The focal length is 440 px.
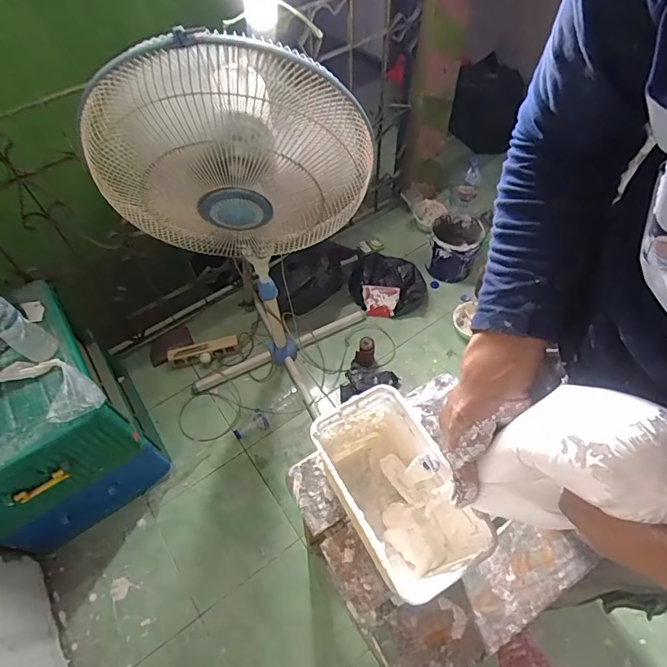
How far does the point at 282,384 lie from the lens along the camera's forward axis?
142.6 centimetres

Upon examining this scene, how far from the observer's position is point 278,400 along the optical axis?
1369mm

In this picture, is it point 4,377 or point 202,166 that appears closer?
point 202,166

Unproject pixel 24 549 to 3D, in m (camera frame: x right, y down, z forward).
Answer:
(-0.741, 0.518, 1.062)

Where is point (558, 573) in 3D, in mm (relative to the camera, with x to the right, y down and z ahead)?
(265, 283, 521)

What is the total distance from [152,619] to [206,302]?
0.94m

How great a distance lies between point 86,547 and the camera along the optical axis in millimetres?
1167

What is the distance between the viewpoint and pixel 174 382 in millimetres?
1421

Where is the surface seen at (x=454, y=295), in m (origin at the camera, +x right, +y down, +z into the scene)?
(0.461, -0.145, 1.685)

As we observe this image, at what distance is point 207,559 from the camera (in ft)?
3.84

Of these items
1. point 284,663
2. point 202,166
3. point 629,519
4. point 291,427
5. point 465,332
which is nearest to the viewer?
point 629,519

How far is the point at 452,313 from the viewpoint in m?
1.57

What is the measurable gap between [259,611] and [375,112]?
5.249ft

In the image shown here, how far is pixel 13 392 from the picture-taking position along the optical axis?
0.93 metres

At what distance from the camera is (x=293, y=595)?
1.13 m

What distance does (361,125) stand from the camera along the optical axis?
64.9 cm

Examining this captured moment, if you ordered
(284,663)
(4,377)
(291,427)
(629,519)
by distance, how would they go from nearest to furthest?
(629,519), (4,377), (284,663), (291,427)

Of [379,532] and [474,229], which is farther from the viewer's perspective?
[474,229]

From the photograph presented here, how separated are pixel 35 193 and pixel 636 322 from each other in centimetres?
111.3

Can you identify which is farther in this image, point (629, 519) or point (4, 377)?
point (4, 377)

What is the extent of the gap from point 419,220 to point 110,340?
1.23 meters

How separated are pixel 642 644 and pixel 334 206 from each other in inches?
48.47

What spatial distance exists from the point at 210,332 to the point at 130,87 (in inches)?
41.13
